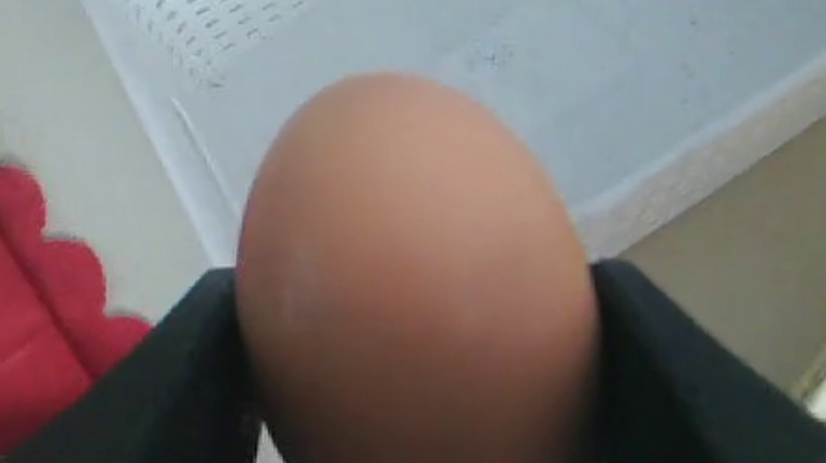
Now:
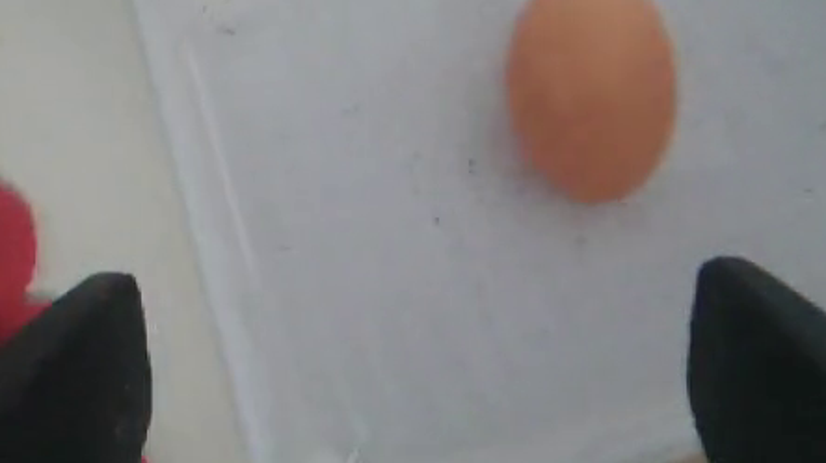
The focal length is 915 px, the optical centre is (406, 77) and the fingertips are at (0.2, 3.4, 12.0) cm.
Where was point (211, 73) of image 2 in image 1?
[208, 119]
